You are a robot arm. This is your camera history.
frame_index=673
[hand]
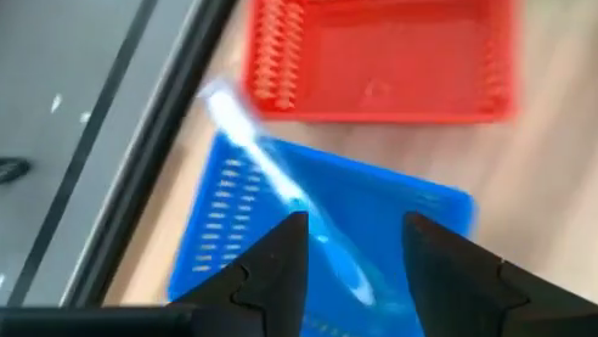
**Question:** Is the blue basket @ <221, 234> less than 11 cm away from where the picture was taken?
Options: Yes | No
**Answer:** No

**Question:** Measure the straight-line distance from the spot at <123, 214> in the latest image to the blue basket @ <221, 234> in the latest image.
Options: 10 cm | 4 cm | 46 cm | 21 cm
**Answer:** 10 cm

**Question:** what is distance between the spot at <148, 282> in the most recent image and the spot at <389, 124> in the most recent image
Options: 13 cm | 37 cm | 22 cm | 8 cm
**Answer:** 22 cm

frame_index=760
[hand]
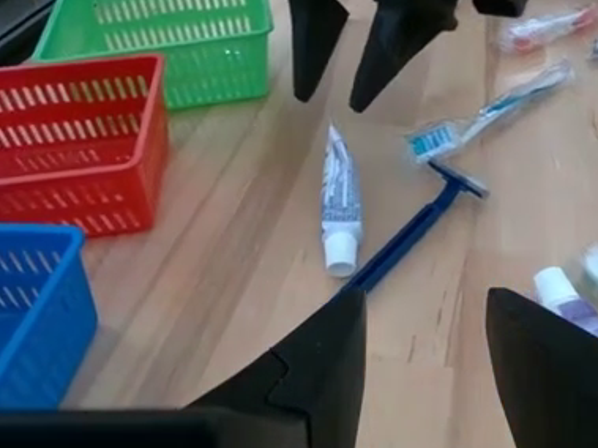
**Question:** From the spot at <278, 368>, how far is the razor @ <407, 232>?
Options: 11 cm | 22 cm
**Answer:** 22 cm

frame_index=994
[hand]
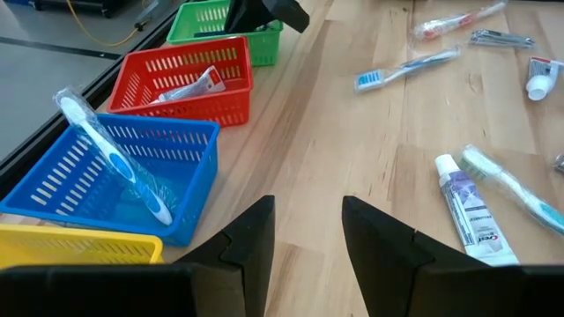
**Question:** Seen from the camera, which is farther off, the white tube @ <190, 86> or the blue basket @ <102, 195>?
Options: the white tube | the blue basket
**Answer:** the white tube

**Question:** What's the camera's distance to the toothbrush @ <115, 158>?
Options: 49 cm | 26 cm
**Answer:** 26 cm

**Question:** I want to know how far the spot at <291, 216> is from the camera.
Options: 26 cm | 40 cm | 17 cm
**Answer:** 26 cm

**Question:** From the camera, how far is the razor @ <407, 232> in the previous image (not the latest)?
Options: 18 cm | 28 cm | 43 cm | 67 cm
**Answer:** 28 cm

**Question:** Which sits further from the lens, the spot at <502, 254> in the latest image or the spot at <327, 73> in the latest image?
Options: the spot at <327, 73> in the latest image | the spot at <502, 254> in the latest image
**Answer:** the spot at <327, 73> in the latest image

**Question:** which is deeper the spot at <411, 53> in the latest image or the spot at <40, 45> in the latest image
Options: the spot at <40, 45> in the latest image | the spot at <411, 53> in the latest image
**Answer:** the spot at <40, 45> in the latest image

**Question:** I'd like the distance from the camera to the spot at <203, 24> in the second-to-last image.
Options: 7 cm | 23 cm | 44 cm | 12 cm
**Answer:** 44 cm

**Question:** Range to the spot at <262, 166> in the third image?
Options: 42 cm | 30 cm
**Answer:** 30 cm

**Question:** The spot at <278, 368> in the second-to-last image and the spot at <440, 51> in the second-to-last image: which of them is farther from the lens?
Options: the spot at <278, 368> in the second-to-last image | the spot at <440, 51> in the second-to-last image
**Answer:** the spot at <440, 51> in the second-to-last image

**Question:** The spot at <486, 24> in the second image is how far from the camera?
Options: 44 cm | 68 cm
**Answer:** 44 cm

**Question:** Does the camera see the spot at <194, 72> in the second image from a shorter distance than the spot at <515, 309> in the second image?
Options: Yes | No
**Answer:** No

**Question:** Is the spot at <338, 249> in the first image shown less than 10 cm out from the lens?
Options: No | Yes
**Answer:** No

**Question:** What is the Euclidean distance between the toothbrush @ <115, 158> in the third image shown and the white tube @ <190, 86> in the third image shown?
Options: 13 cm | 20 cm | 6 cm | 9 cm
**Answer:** 13 cm

